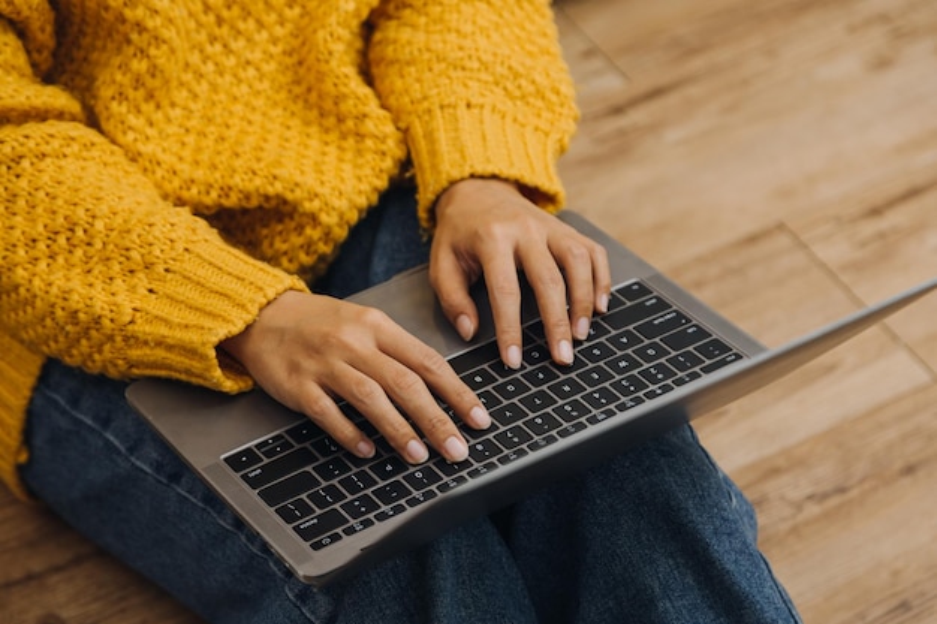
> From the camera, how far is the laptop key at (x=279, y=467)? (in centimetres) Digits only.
110.8
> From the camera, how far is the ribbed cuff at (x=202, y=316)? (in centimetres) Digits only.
115.9
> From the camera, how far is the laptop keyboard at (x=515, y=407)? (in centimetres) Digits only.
113.4
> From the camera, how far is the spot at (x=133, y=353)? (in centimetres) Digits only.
116.7
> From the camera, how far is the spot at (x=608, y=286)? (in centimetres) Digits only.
118.9
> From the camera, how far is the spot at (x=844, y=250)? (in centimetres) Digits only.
159.0
